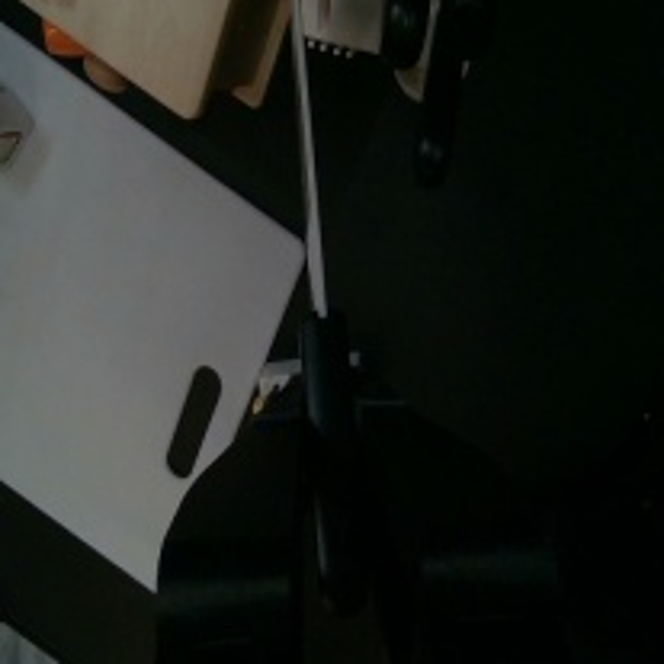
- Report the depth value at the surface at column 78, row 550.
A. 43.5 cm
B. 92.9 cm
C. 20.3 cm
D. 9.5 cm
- A. 43.5 cm
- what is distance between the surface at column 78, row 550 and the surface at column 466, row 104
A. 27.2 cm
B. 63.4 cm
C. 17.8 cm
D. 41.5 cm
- D. 41.5 cm
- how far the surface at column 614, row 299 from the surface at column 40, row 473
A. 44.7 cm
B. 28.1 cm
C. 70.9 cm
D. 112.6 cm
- A. 44.7 cm
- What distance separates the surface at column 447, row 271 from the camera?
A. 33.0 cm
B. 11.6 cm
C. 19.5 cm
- A. 33.0 cm
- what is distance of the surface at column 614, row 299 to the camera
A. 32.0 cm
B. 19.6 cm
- A. 32.0 cm
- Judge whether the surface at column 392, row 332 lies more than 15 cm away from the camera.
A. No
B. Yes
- B. Yes
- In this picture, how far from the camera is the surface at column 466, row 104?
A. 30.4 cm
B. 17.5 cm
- A. 30.4 cm
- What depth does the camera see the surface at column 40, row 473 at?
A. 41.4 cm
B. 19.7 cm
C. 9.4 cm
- A. 41.4 cm
